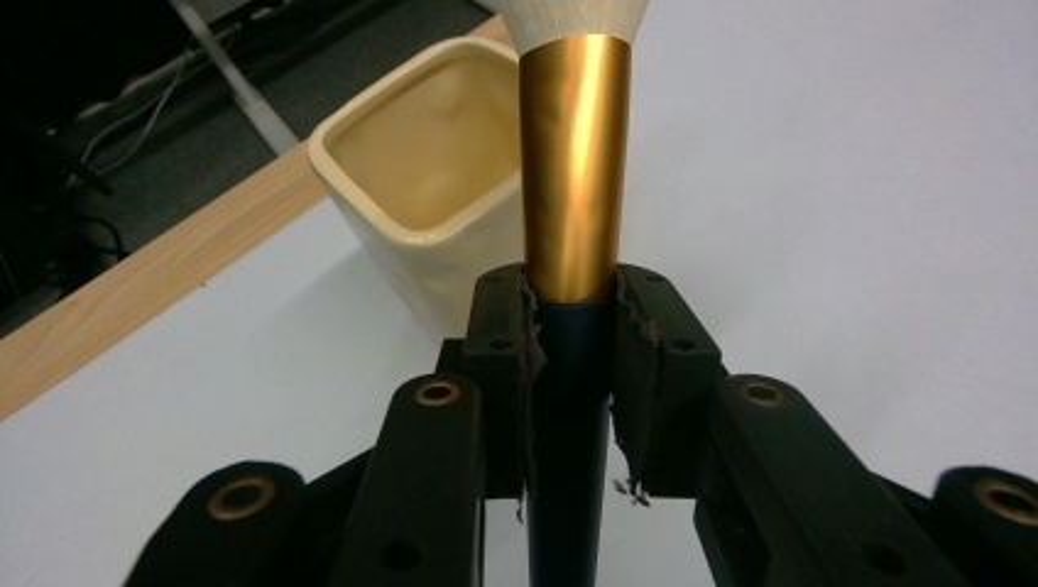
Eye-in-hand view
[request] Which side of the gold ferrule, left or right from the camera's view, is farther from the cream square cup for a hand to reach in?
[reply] Right
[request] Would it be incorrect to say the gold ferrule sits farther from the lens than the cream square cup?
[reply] Yes
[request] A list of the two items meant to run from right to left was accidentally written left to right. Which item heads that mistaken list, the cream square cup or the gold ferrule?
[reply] The cream square cup
